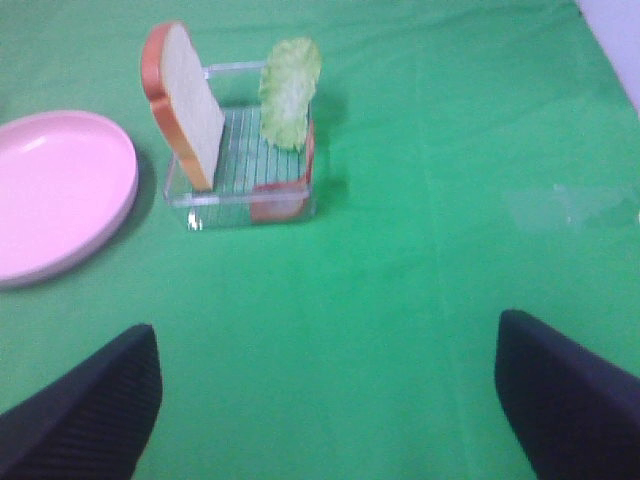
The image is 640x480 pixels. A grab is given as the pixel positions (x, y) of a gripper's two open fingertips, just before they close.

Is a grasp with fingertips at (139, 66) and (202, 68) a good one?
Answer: Yes

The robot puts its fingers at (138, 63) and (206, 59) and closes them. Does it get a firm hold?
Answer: Yes

